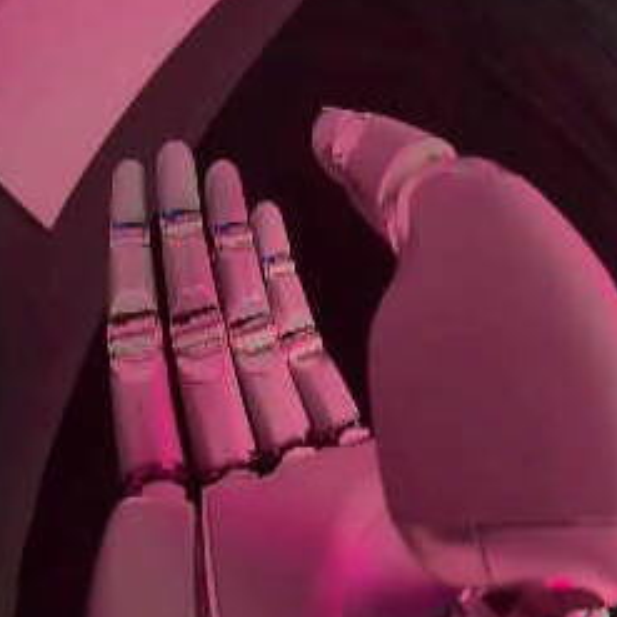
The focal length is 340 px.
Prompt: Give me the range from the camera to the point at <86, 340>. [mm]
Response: about 282 millimeters

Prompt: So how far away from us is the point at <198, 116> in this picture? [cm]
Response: about 30.5 centimeters

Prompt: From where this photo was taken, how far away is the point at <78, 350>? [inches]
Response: about 10.9 inches

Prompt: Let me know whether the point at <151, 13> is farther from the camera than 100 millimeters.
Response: yes

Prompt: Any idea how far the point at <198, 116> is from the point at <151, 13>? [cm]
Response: about 13.3 centimeters

